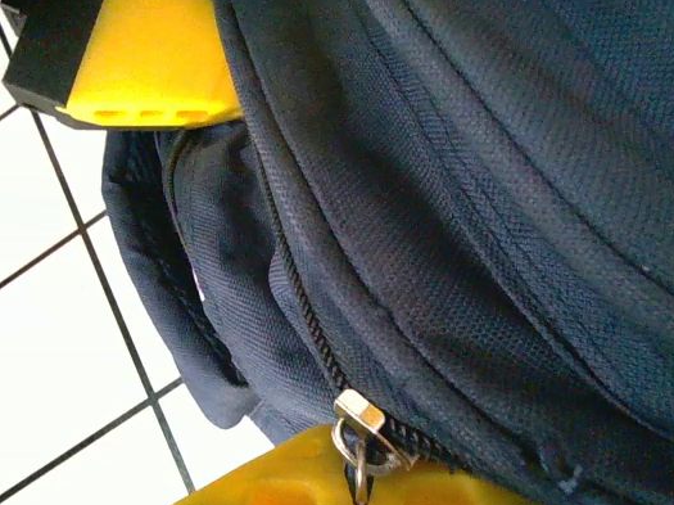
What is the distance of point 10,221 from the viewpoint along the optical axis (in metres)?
0.280

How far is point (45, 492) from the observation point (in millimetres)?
228

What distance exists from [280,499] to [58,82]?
128 mm

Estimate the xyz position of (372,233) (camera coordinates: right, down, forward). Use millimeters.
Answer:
(6, -3, 86)

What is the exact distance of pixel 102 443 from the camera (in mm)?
228

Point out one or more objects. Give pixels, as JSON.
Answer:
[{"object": "bag", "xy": [515, 188]}]

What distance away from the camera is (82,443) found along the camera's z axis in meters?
0.231

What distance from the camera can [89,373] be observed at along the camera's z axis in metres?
0.240

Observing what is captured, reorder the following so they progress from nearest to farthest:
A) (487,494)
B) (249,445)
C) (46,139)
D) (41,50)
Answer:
(487,494) < (41,50) < (249,445) < (46,139)

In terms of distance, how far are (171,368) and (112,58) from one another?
0.137 meters

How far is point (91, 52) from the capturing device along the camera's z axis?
143 mm

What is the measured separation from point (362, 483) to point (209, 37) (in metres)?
0.133

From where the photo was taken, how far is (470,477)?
70 mm

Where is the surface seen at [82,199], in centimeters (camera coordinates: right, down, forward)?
(-13.5, -2.8, 27.1)

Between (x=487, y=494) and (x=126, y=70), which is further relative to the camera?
(x=126, y=70)

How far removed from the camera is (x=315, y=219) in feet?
0.287

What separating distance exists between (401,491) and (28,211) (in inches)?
11.02

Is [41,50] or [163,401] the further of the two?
[163,401]
